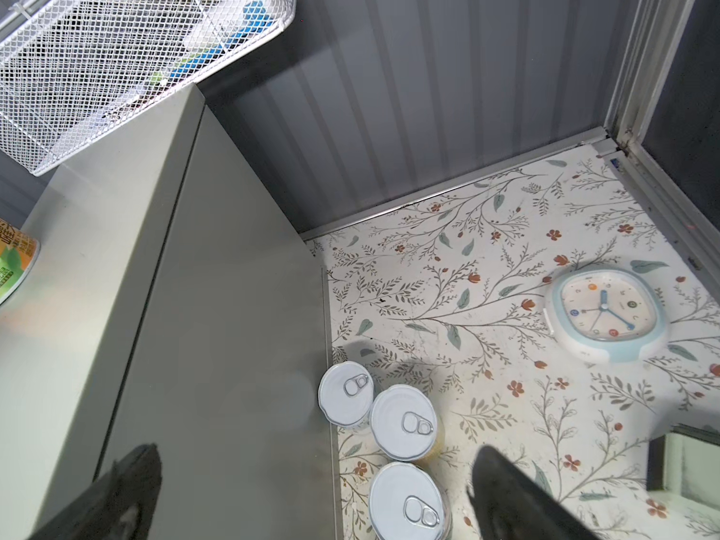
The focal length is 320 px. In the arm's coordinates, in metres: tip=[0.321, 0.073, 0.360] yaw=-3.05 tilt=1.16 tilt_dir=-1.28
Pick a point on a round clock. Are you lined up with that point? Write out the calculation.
Round clock: pixel (605, 312)
Where the gripper would land, going straight down: (442, 516)
Offset right in the picture ≈ 0.210 m
Offset up in the picture ≈ 0.168 m
Picture right, in the arm's axes = (cos(yaw), sin(yaw)) = (cos(-3.05), sin(-3.05)) = (-0.996, -0.091)
Picture up, in the arm's axes = (-sin(yaw), cos(yaw)) = (0.091, -0.996)
Move = offset right * picture right + offset up * picture up = 0.210 * (-0.996, -0.091) + 0.168 * (0.091, -0.996) = (-0.194, -0.186) m
Goal = tip + move = (0.321, 0.073) + (-0.194, -0.186) = (0.127, -0.113) m
Length of the move = sqrt((-0.194)^2 + (-0.186)^2) = 0.269 m
Lined up (within 0.02 m)? 0.269 >= 0.02, so no
